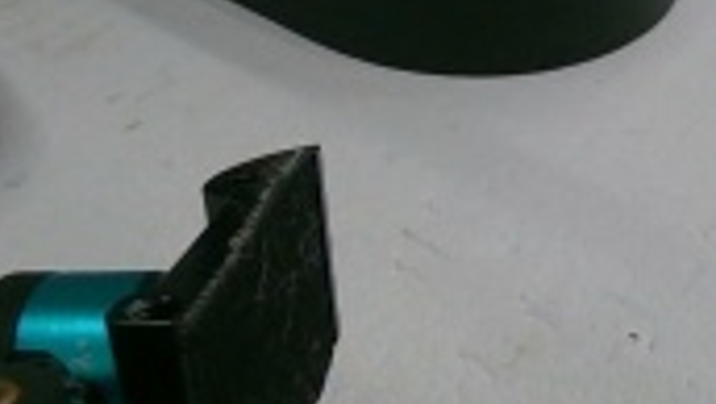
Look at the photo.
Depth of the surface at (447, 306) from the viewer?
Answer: 20 centimeters.
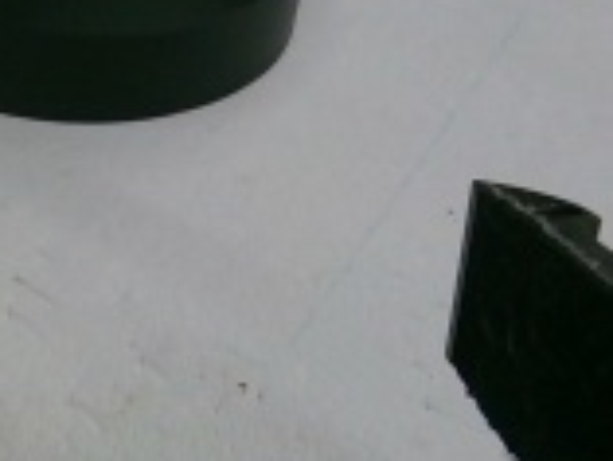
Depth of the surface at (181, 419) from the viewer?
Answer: 18 centimeters.
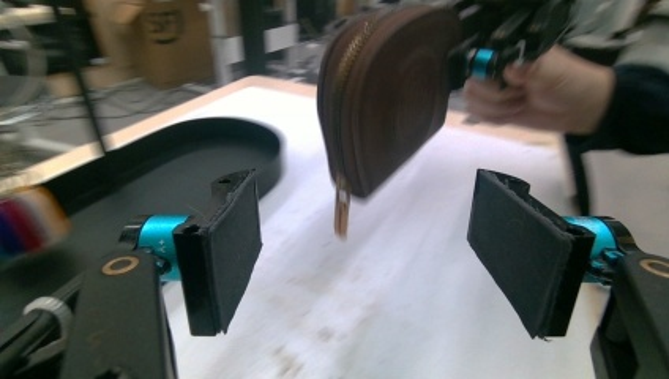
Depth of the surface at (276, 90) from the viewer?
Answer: 61 centimeters.
